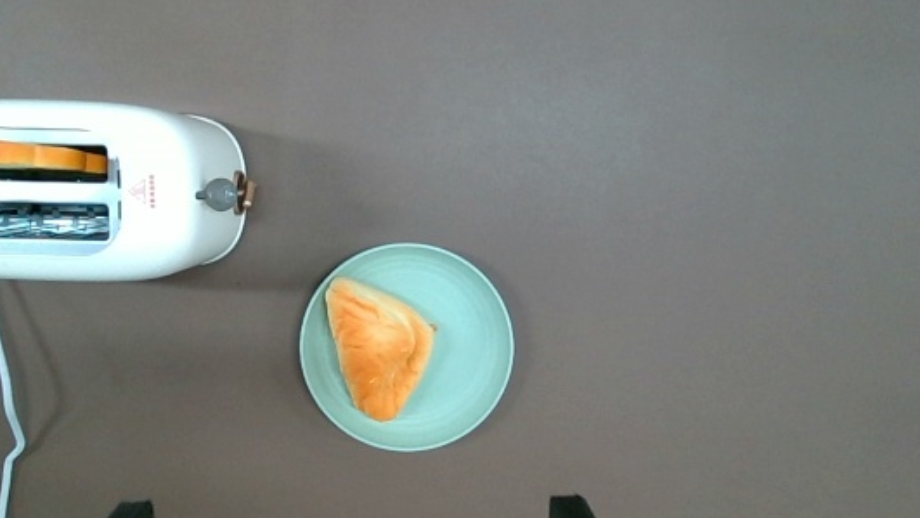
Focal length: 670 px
Input: What's the planar correction from the current tool axis to the toaster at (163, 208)?
Output: 16.0 cm to the left and 5.0 cm up
Input: If the hand keeps moving straight where it points, how far until the fingertips are level with the toaster?
Output: 32.7 cm
